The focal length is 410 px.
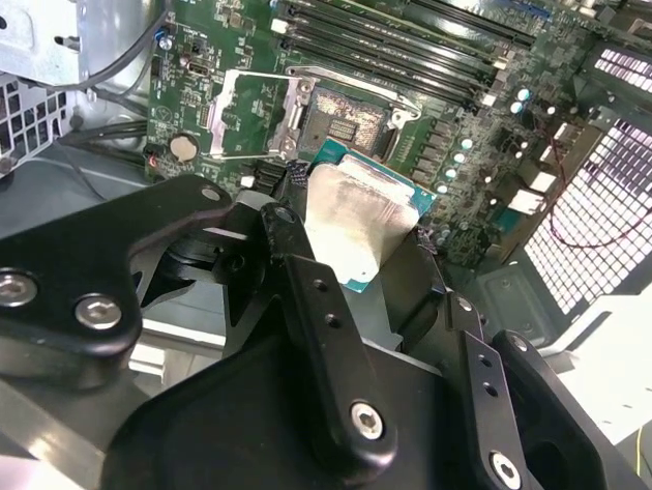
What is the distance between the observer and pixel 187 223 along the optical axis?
9.1 centimetres

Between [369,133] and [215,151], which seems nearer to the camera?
[215,151]

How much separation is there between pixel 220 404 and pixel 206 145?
0.288m

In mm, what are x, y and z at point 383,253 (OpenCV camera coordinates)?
(21, 3, 149)

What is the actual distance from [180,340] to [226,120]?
0.546 ft

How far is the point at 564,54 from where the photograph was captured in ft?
0.905

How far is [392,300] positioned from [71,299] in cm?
9.7

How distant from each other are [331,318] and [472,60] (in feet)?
0.852

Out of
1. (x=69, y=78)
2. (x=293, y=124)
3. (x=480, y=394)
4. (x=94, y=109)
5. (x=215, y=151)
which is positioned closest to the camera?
(x=480, y=394)

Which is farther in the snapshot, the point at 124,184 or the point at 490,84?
the point at 124,184

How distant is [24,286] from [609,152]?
12.37 inches

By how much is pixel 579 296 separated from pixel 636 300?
45 millimetres

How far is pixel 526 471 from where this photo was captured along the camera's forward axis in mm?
67

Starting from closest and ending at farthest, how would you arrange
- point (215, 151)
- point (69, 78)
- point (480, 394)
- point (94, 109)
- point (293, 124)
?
point (480, 394) → point (69, 78) → point (215, 151) → point (293, 124) → point (94, 109)

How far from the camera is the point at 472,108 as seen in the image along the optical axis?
0.929 ft

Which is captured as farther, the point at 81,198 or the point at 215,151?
the point at 81,198

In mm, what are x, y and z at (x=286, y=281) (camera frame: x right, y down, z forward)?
(-8, 8, 87)

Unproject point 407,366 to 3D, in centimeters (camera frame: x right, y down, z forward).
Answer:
(1.7, 2.5, 8.6)

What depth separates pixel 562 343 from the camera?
25.0cm

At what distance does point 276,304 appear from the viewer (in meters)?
0.088

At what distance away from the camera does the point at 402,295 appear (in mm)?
133

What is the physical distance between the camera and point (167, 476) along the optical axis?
0.051 meters

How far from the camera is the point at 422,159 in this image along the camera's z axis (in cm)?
31.8
